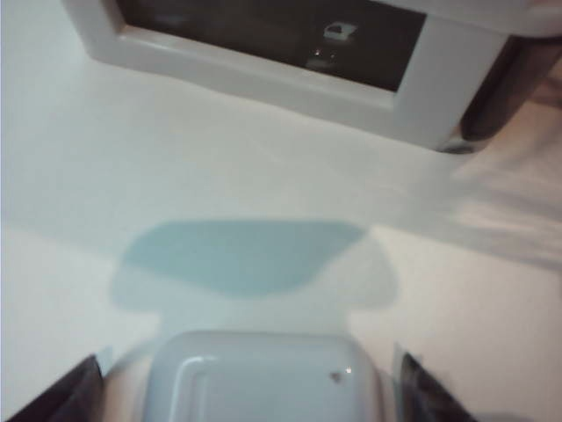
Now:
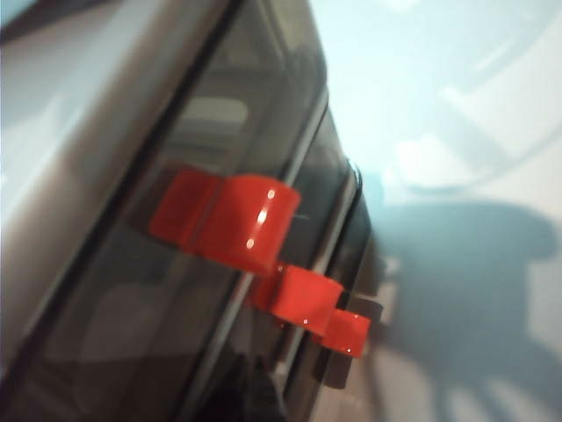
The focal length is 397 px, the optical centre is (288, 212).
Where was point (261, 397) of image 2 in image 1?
on the gripper
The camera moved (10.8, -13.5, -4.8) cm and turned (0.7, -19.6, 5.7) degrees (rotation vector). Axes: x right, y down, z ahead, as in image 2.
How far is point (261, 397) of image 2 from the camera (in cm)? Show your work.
In image 1: it moves with the camera, so can't triangulate
Depth by eye: about 8.1 cm
